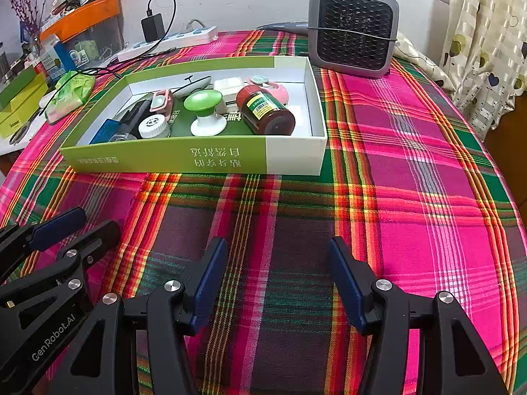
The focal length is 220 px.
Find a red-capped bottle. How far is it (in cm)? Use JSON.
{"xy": [263, 113], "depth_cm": 15.4}
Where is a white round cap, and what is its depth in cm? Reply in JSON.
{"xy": [153, 126], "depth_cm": 16.6}
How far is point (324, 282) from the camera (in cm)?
11.2
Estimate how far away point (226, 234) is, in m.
0.130
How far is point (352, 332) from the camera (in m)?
0.093
